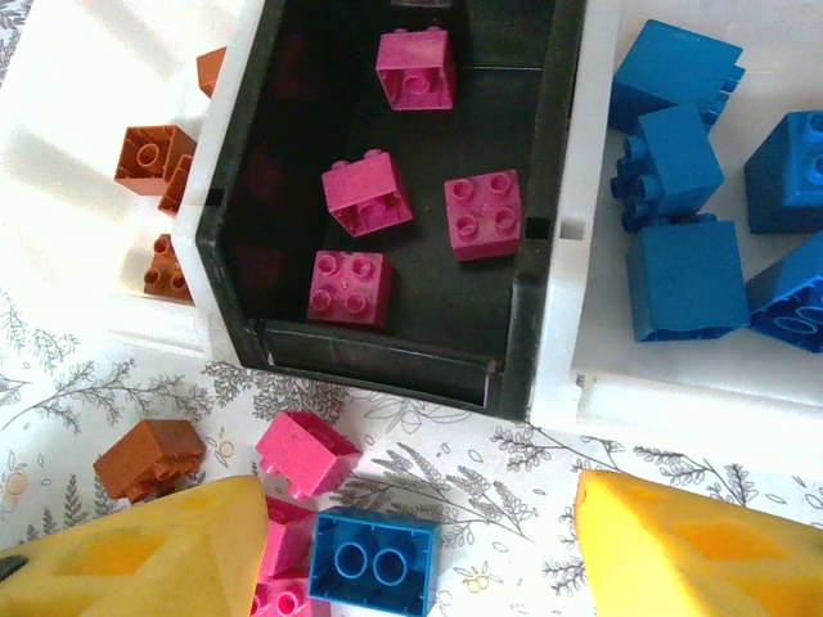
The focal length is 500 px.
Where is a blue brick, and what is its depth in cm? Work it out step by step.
Location: (373, 558)
Edges: (313, 551), (436, 571)
Size in the image = √((436 − 313)² + (571 − 551)²) = 125 px
Real size ≈ 4.9 cm
Distance = focal length × real size ÷ size in the image = 500 × 4.9 ÷ 125 = 19.6 cm
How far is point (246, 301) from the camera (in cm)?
19.6
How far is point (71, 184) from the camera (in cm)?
24.6
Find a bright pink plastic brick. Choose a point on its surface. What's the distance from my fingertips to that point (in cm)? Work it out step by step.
Where the fingertips would meet: pixel (421, 499), depth ≈ 9.3 cm
Bright pink plastic brick: pixel (484, 206), depth ≈ 21.3 cm
Ahead = object depth − fingertip depth = 21.3 − 9.3 = 12.0 cm
Right of the fingertips ≈ 2.8 cm
Down from the fingertips ≈ -7.9 cm
Distance = √(ahead² + right² + down²) = √(12.0² + 2.8² + (-7.9)²) = 14.6 cm
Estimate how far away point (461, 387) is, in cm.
18.5
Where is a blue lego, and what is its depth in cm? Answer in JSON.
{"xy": [785, 172], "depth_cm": 17.6}
